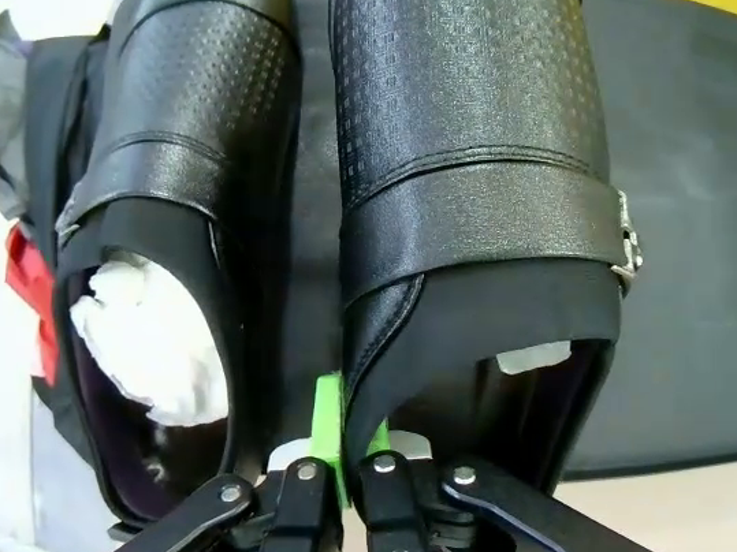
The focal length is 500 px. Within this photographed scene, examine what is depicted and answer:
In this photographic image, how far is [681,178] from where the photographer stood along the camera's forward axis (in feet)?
0.693

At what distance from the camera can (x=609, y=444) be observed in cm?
22.6

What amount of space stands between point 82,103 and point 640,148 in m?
0.592

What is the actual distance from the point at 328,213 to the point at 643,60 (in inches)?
6.93

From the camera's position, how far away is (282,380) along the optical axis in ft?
0.750

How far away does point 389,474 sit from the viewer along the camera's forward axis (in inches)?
3.90

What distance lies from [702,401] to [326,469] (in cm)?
22.5

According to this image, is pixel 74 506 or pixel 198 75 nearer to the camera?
pixel 198 75

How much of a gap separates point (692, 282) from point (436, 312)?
193 mm

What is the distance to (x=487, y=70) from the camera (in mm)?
101

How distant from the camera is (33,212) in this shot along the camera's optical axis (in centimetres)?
58.9

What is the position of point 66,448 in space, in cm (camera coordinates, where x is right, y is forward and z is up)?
(-87.9, 120.6, -51.3)

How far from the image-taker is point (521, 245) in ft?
0.309

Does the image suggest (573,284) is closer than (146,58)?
Yes

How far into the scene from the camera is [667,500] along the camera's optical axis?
27.5 centimetres

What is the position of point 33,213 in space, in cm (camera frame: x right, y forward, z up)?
(-47.6, 59.1, 8.7)

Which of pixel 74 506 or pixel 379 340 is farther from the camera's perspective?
pixel 74 506

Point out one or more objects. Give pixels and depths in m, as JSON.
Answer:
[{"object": "paper-filled shoe", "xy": [181, 178], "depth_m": 0.136}, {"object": "stand", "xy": [702, 207], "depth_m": 0.212}, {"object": "white paper ball", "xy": [152, 338], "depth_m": 0.166}]
